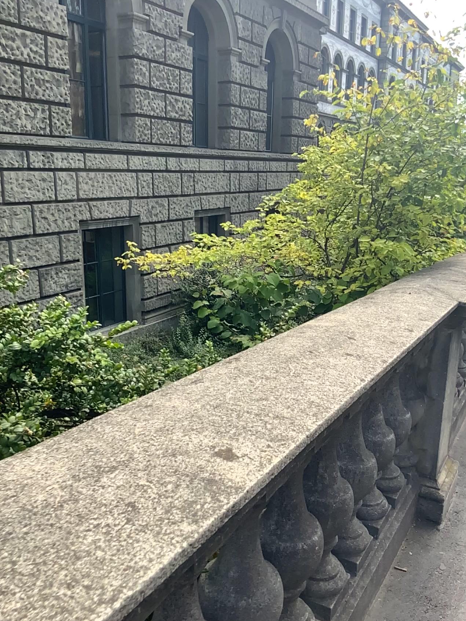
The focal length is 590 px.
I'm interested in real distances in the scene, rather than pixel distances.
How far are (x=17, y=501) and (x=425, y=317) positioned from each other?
1.56m

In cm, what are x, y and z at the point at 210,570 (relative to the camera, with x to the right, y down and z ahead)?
(-5, 52, 118)

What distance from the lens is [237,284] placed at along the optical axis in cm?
381

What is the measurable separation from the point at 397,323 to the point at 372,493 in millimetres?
689

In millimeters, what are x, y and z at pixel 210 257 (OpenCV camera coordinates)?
(-154, -368, 4023)

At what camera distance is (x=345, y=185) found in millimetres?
3776

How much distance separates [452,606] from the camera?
7.02ft

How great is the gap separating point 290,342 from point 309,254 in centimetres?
234

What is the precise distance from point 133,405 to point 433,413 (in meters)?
2.09

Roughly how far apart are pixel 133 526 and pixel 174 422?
31 cm

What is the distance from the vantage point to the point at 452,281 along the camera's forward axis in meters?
2.58

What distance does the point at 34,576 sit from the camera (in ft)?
1.95

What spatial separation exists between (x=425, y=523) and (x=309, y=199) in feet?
7.23

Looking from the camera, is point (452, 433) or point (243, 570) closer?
point (243, 570)

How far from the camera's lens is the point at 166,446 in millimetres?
901

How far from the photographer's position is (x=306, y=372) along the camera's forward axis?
1.31 meters

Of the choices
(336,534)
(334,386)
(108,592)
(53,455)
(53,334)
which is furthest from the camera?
(336,534)

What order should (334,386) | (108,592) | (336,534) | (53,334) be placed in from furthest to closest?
(336,534) > (53,334) > (334,386) > (108,592)

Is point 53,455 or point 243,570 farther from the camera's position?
point 243,570

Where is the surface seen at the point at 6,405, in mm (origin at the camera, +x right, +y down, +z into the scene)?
(-649, 273, 1688)

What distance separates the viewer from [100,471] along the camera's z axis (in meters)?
0.81

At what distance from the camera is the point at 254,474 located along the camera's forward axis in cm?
86
